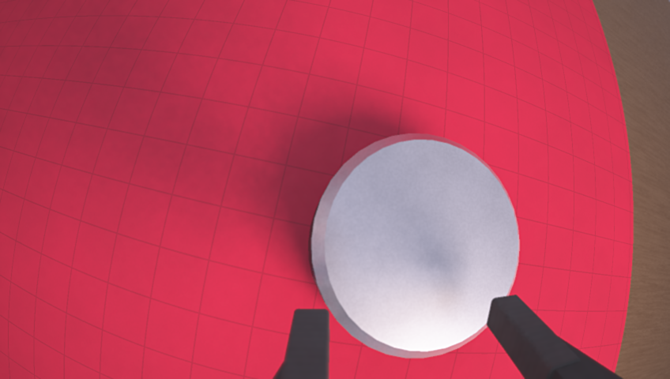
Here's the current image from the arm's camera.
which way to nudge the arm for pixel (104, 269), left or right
left
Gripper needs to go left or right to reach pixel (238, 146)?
left
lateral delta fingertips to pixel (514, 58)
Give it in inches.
right: 3.7 in
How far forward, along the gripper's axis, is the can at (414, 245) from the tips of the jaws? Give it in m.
approx. 0.022 m
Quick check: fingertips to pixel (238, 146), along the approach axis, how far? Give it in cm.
approx. 6.4 cm
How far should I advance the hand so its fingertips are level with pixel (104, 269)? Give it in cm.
approx. 3.4 cm
